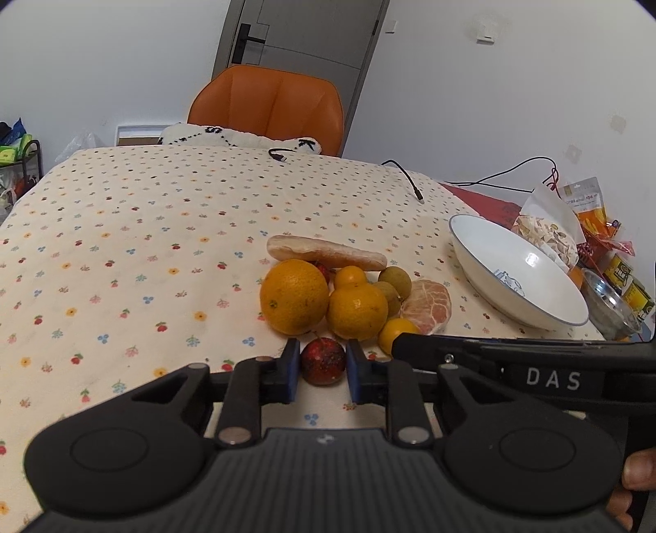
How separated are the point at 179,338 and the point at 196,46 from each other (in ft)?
5.459

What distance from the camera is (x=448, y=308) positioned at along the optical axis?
0.216 meters

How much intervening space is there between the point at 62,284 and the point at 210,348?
4.88 inches

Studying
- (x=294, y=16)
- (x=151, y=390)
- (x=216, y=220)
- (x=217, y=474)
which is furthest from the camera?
(x=294, y=16)

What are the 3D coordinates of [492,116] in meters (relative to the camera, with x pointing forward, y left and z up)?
(0.922, -0.639, 0.602)

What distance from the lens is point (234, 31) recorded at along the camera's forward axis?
3.790 feet

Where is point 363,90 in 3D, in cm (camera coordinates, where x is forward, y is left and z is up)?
(162.0, -23.8, 112.7)

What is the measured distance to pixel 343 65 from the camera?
150.6cm

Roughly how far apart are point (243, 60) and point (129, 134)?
720 millimetres

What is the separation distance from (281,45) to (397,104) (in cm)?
71.7

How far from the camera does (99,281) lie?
0.554 feet

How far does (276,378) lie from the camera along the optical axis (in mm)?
102

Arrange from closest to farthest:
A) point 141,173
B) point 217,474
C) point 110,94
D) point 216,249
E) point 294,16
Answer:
1. point 217,474
2. point 216,249
3. point 141,173
4. point 110,94
5. point 294,16

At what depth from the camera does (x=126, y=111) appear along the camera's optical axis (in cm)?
119.1

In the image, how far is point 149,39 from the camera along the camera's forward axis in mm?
997

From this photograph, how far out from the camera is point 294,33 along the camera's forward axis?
4.194 feet

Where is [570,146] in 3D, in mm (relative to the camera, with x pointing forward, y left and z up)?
(669, -779, 407)

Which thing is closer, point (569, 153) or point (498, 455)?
point (498, 455)

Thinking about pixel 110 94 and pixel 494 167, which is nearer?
pixel 494 167

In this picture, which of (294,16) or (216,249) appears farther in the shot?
(294,16)

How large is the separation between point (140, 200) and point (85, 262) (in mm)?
110

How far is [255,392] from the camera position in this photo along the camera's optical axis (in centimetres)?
8.1

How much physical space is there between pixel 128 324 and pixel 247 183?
25.2 cm
